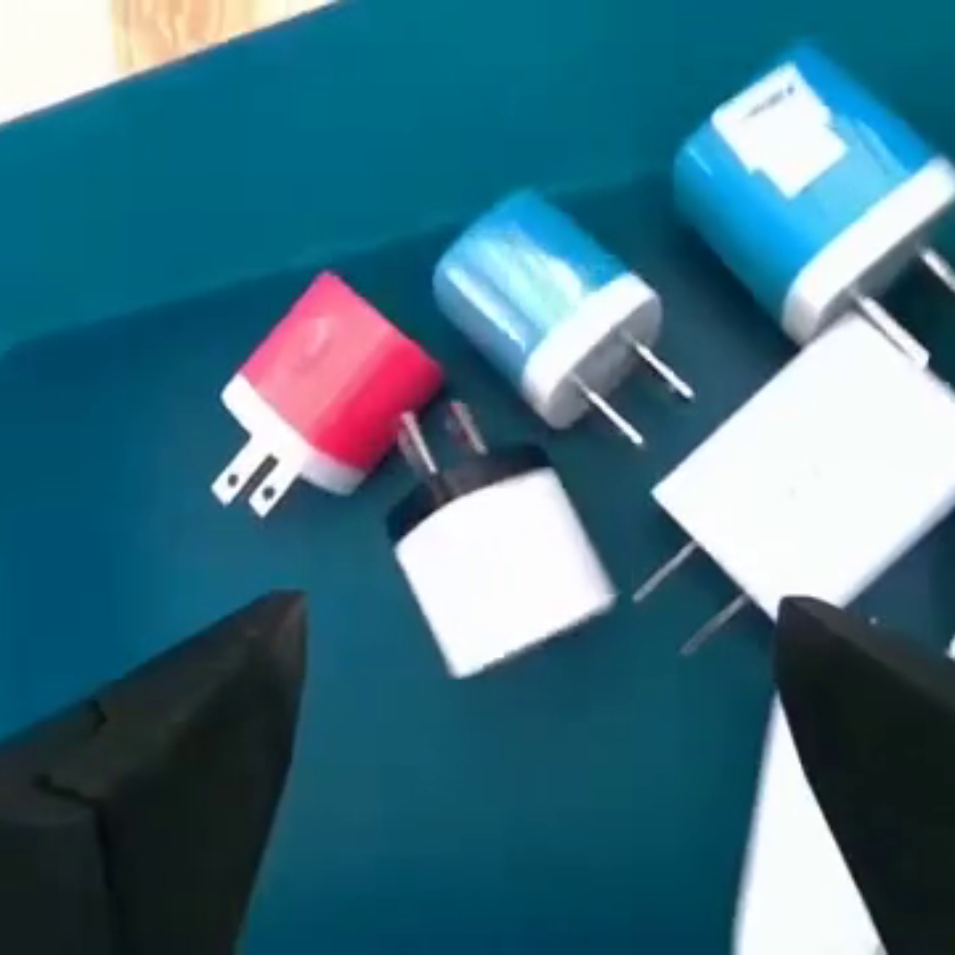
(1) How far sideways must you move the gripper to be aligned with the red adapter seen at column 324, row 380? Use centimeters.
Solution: About 3.7cm left, I think.
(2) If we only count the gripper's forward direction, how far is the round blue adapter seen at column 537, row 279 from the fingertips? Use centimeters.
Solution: Approx. 6.1cm.
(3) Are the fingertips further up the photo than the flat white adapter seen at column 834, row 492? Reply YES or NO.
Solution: NO.
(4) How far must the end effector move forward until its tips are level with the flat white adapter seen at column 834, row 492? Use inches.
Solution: 1.4in more.
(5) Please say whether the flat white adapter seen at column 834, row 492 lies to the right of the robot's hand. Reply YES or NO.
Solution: YES.
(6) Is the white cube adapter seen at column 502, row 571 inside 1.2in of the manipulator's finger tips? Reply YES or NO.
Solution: NO.
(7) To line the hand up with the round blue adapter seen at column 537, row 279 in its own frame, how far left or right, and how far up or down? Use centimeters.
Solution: It's 0.2cm right and 3.6cm up in the gripper's frame.
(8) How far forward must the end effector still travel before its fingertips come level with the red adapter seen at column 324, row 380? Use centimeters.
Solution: 6.6cm in the pointing direction.
